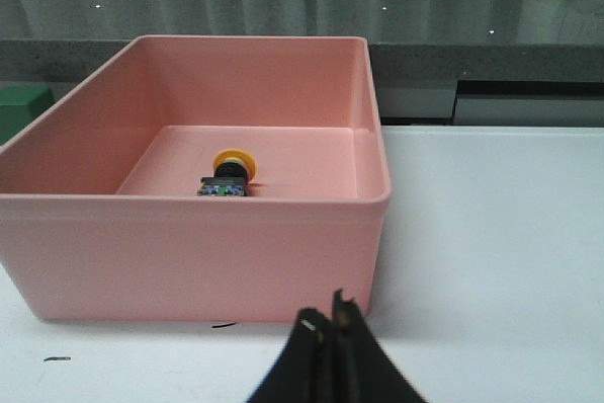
Which is in closer range of the fingertips, the button or the pink bin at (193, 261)?
The pink bin.
